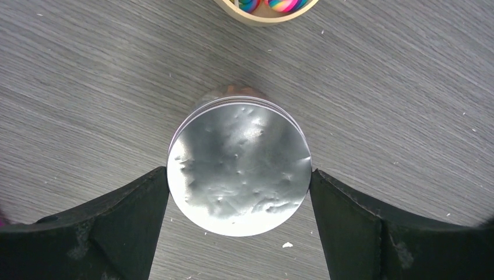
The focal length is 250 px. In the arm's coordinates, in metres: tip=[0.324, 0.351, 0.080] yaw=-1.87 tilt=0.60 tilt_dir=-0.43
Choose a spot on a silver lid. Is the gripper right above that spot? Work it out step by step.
Silver lid: pixel (239, 166)
Where the gripper would land: (238, 173)
Offset right in the picture ≈ 0.000 m
Offset up in the picture ≈ 0.008 m
Picture right, in the arm's axes = (cos(yaw), sin(yaw)) = (cos(-1.87), sin(-1.87)) = (-0.295, -0.956)
Picture up, in the arm's axes = (-sin(yaw), cos(yaw)) = (0.956, -0.295)
Move = offset right × picture right + offset up × picture up = 0.000 × (-0.295, -0.956) + 0.008 × (0.956, -0.295) = (0.008, -0.002) m
New position = tip + move = (0.324, 0.351) + (0.008, -0.002) = (0.332, 0.349) m
Length of the move = √(0.008² + (-0.002)²) = 0.008 m
Lined up (within 0.02 m)? 0.008 < 0.02, so yes
